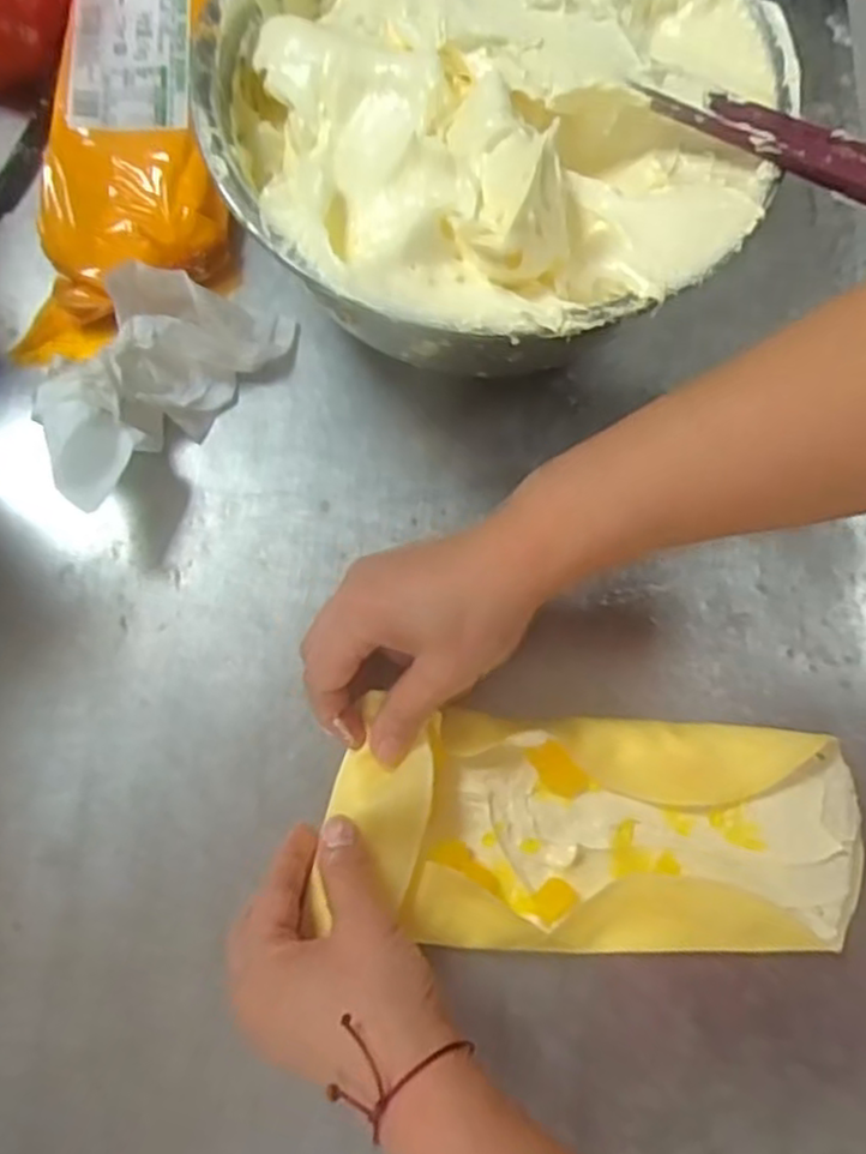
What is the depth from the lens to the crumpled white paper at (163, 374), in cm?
42.5
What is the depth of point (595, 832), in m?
0.366
